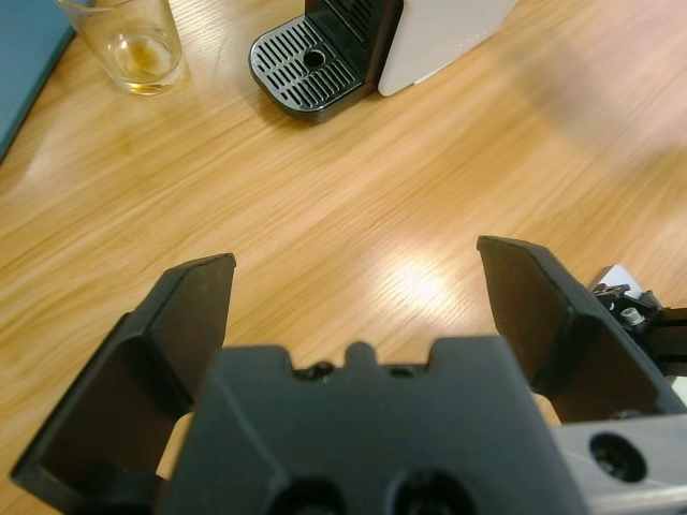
[request] Please work out how wide the grate near x=306, y=88 is. I need it in inches. Just the number.
[reply] 3.2
[request] Where along the depth axis is the grate near x=306, y=88, counting from the camera? I need it in inches. Just the number.
[reply] 10.8
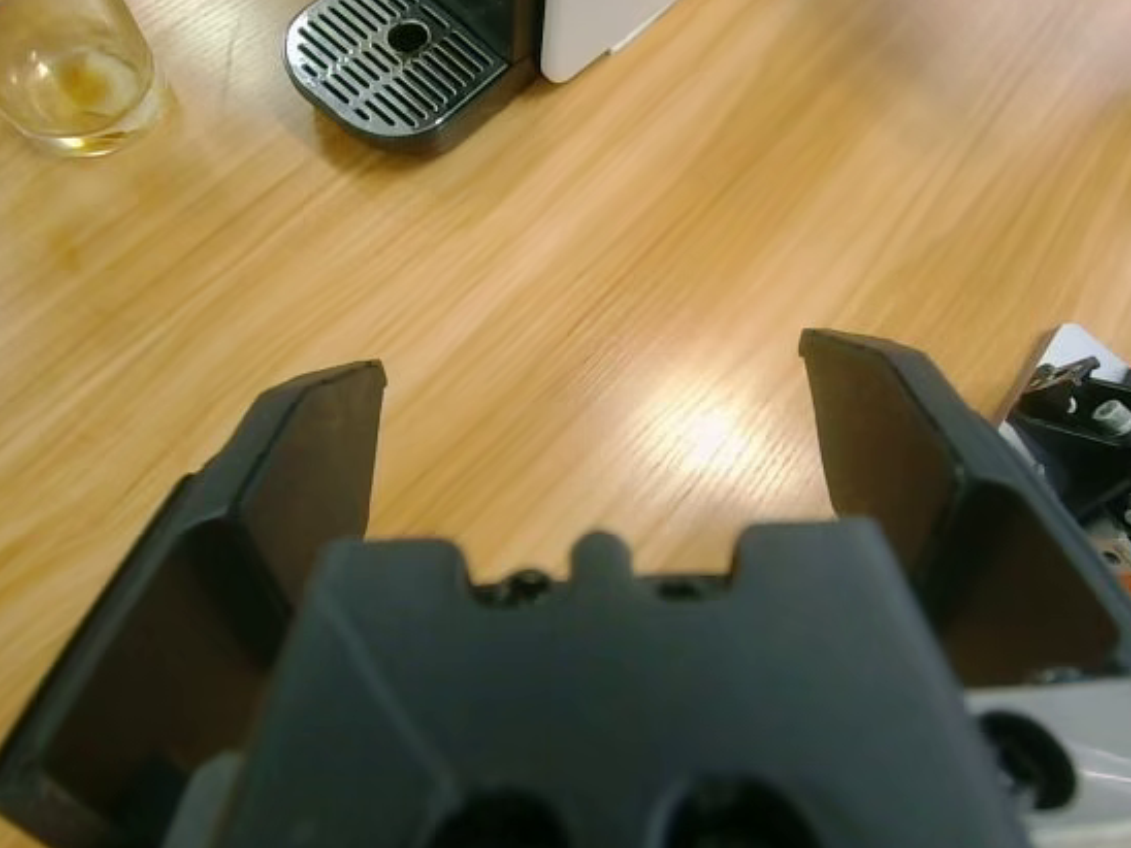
[request] Please work out how wide the drip tray is. I need it in inches. Just the number.
[reply] 3.4
[request] Where along the depth axis is the drip tray, counting from the camera? I need it in inches. Just the number.
[reply] 10.8
